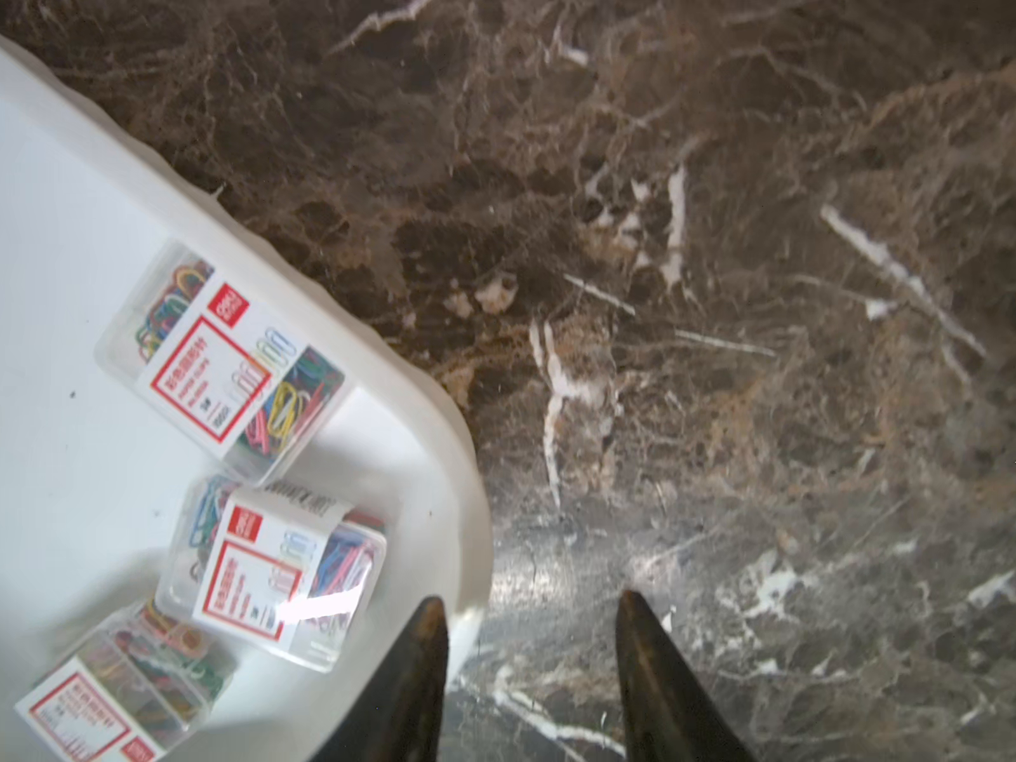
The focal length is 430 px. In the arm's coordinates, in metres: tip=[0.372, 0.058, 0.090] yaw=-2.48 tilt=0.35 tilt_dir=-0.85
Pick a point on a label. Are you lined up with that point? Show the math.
Label: at (70, 710)
Going straight down, the gripper lands at: (538, 489)
Error right in the picture ≈ -0.174 m
Error up in the picture ≈ -0.071 m
Picture right, in the arm's axes = (cos(yaw), sin(yaw)) = (cos(-2.48), sin(-2.48)) = (-0.789, -0.614)
Picture up, in the arm's axes = (-sin(yaw), cos(yaw)) = (0.614, -0.789)
Move = error right × picture right + error up × picture up = -0.174 × (-0.789, -0.614) + (-0.071) × (0.614, -0.789) = (0.094, 0.163) m
New position = tip + move = (0.372, 0.058) + (0.094, 0.163) = (0.466, 0.221) m
Length of the move = √(0.094² + 0.163²) = 0.188 m
Lined up (within 0.02 m)? 0.188 ≥ 0.02, so no
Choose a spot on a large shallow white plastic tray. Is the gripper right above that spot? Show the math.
Large shallow white plastic tray: at (57, 204)
Going straight down, the gripper lands at: (538, 489)
Error right in the picture ≈ -0.176 m
Error up in the picture ≈ 0.103 m
Picture right, in the arm's axes = (cos(yaw), sin(yaw)) = (cos(-2.48), sin(-2.48)) = (-0.789, -0.614)
Picture up, in the arm's axes = (-sin(yaw), cos(yaw)) = (0.614, -0.789)
Move = error right × picture right + error up × picture up = -0.176 × (-0.789, -0.614) + 0.103 × (0.614, -0.789) = (0.202, 0.027) m
New position = tip + move = (0.372, 0.058) + (0.202, 0.027) = (0.574, 0.085) m
Length of the move = √(0.202² + 0.027²) = 0.204 m
Lined up (within 0.02 m)? 0.204 ≥ 0.02, so no
